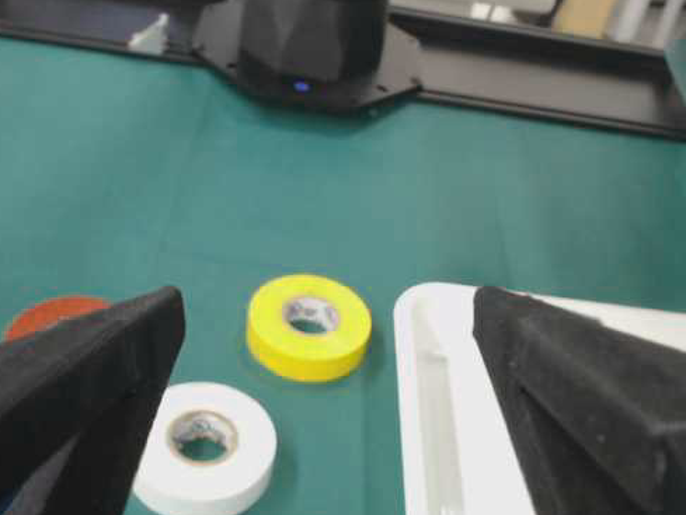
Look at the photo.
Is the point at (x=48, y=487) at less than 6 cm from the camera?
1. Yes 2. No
2
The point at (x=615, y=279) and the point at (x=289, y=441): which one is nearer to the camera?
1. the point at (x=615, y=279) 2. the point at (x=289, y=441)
2
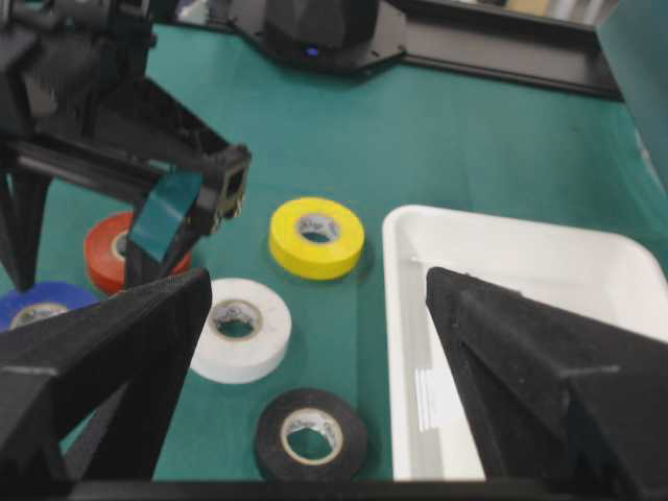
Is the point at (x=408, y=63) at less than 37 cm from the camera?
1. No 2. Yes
1
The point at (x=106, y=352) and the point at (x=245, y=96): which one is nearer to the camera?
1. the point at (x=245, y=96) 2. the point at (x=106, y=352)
2
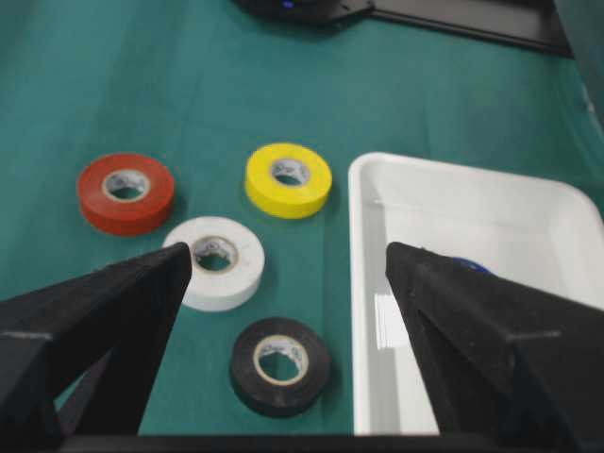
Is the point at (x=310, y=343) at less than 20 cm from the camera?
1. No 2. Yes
1
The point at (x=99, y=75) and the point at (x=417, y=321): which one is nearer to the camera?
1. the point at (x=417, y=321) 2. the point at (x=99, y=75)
1
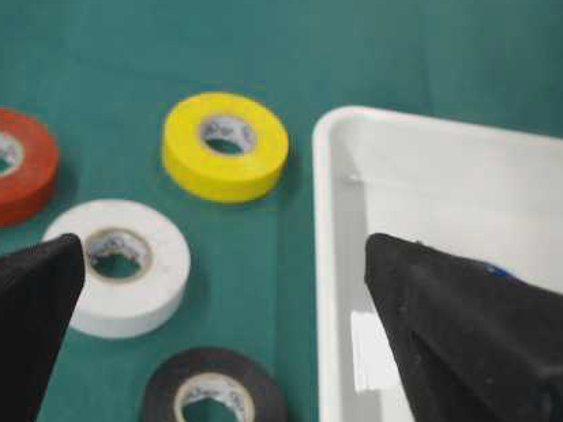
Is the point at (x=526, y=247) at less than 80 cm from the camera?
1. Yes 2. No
1
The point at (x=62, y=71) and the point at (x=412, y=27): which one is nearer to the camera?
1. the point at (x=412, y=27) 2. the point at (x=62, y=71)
2
